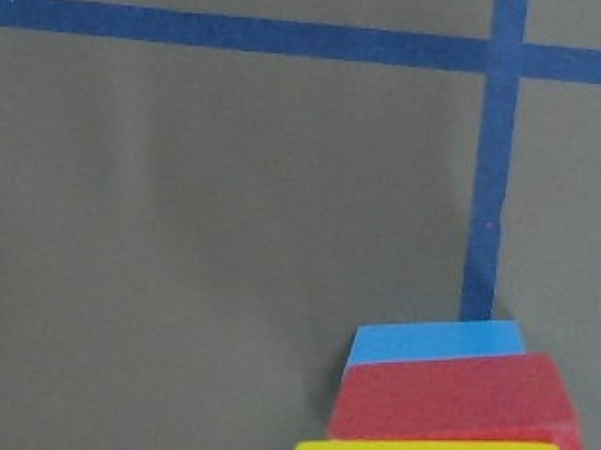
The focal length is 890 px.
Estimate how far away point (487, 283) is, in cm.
27.1
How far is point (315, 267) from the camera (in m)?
0.272
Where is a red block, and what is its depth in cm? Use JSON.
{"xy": [531, 401], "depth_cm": 19.8}
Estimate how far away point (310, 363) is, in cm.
27.6
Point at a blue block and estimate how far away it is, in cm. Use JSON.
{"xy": [447, 338], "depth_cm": 25.9}
